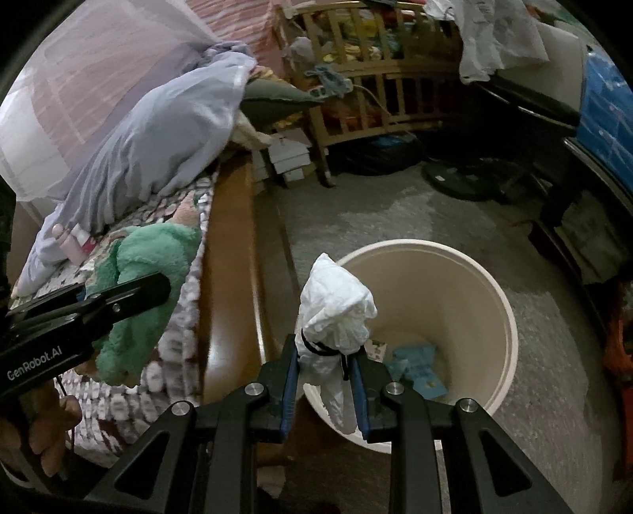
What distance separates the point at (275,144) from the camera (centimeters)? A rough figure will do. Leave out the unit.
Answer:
104
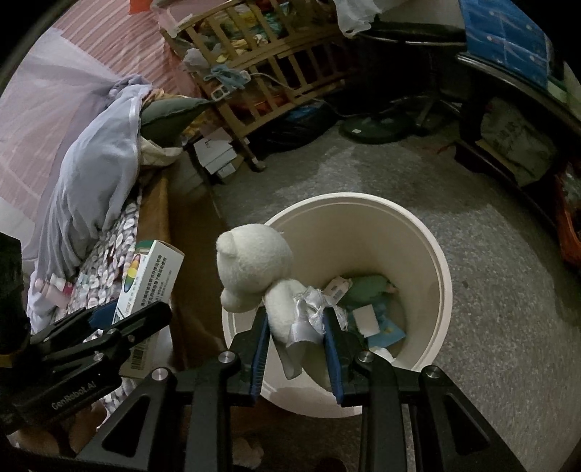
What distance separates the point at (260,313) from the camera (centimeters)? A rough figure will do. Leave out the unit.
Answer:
11
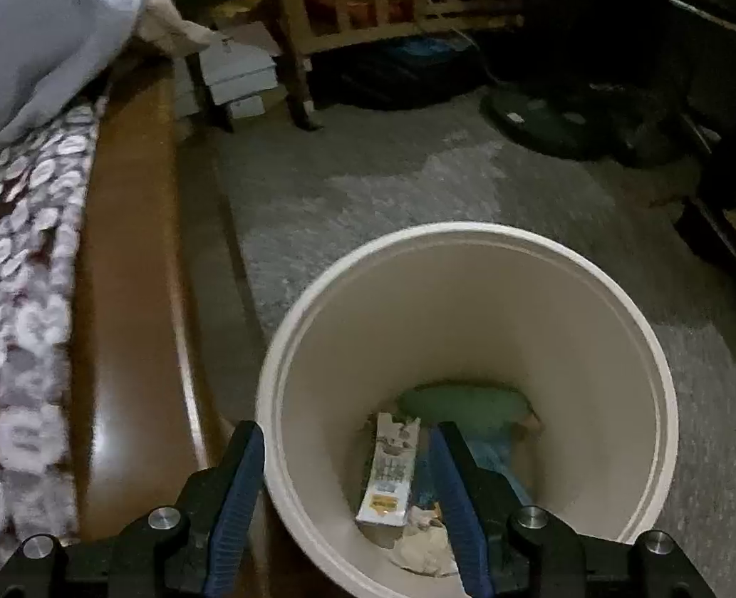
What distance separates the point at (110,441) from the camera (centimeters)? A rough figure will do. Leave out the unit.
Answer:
15
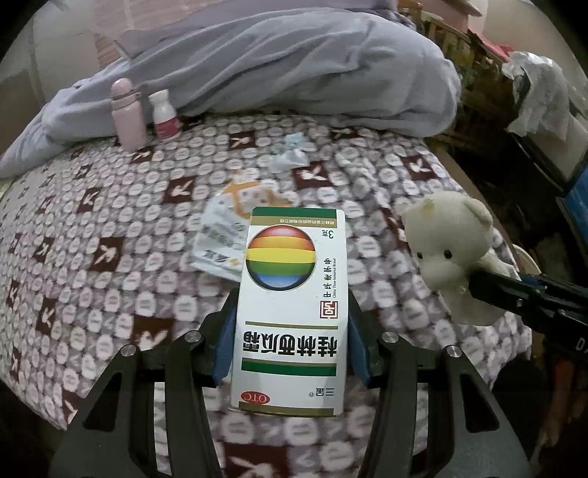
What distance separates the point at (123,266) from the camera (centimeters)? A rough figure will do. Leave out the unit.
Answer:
22
